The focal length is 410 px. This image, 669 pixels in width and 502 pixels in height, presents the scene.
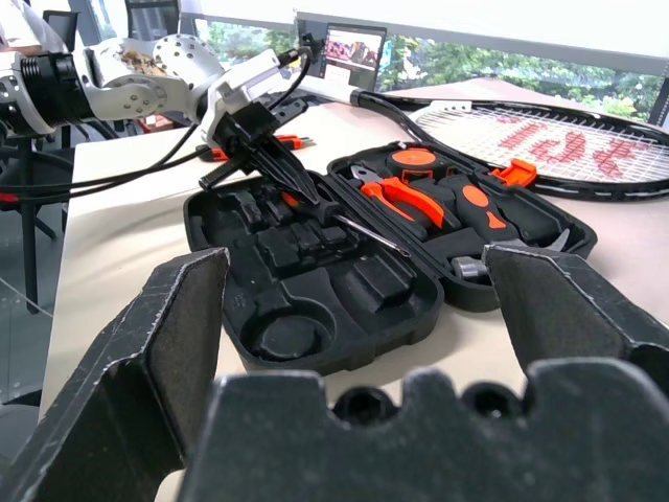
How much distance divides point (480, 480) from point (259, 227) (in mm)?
343

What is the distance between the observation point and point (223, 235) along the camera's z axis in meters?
0.357

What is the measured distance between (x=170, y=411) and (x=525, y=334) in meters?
0.069

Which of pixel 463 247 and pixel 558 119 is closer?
pixel 463 247

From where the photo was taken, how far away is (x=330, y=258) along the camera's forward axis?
0.321 meters

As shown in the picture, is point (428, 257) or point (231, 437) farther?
point (428, 257)

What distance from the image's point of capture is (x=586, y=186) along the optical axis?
0.404 metres

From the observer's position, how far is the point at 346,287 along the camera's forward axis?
287 mm

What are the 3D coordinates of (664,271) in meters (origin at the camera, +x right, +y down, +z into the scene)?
(0.257, 0.019, 0.313)

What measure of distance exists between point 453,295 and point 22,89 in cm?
36.1

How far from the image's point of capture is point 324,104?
73.6cm

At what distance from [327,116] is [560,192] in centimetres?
38.0

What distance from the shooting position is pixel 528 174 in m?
0.399

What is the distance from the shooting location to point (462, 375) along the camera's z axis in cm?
24.2

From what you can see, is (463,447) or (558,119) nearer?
(463,447)

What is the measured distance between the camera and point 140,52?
1.136 ft

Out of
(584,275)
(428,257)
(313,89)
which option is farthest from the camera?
(313,89)

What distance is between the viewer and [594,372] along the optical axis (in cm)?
4.8

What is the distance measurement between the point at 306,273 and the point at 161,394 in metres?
0.237

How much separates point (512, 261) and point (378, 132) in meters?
0.534

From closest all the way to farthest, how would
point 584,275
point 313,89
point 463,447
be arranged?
point 463,447
point 584,275
point 313,89

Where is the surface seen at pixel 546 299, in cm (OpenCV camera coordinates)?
(4.0, 1.0, 7.6)

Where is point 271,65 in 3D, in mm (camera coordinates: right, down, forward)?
(-44, -139, 317)
